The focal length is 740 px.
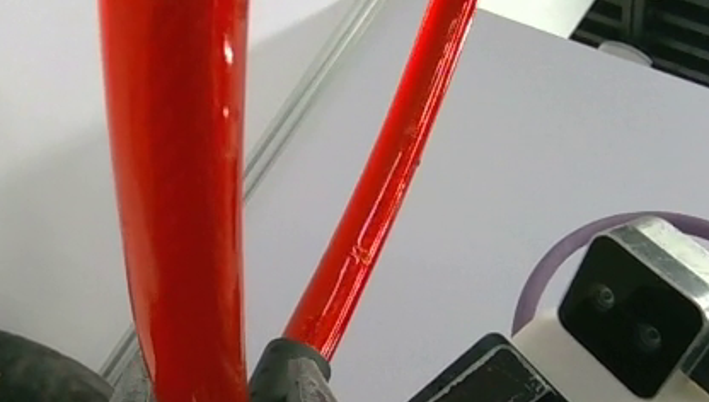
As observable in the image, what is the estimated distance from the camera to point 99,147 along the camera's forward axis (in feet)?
2.845

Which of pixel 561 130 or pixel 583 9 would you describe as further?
pixel 583 9

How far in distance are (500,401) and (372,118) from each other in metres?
0.892

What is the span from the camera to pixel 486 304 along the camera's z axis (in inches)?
37.21

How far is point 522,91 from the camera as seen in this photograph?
1038mm

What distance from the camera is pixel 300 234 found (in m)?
1.058

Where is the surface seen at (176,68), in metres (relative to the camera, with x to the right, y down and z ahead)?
(-0.018, -0.013, 0.072)

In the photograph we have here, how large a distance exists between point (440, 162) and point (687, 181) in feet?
0.960

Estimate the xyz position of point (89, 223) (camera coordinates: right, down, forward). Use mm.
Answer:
(-339, 28, 904)

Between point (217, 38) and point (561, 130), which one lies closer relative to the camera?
point (217, 38)

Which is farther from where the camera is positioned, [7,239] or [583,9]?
[583,9]

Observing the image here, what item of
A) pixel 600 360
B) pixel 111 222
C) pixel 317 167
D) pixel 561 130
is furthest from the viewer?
pixel 317 167

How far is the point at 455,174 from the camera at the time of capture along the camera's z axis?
1021mm

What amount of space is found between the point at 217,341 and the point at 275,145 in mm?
1037

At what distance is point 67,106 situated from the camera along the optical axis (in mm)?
804

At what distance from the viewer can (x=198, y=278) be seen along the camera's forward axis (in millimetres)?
84

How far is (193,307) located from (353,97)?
104.3 cm

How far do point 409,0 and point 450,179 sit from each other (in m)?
0.304

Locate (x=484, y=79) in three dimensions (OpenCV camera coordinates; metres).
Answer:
(0.170, -0.162, 1.062)

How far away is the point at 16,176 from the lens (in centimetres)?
78.0

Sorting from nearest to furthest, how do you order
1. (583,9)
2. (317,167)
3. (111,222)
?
(111,222) < (317,167) < (583,9)

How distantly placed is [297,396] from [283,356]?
2.2 centimetres

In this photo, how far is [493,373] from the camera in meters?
0.227
